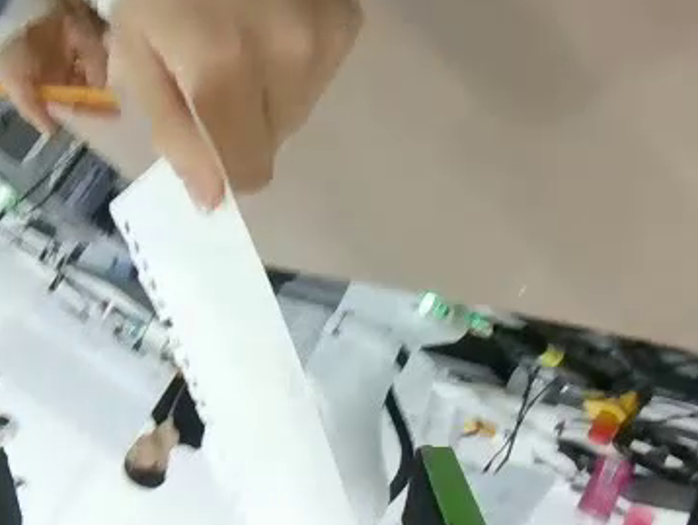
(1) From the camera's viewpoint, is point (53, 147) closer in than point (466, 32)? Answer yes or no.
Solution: no
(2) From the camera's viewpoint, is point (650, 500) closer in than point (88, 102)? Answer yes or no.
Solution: no
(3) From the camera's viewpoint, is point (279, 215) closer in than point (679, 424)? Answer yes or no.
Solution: yes
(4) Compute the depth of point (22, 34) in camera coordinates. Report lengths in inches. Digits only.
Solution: 17.7
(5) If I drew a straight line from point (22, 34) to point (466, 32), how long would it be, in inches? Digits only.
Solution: 12.5
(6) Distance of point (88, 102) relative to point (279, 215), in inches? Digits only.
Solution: 9.4
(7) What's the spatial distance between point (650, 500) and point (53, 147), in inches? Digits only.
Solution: 78.7
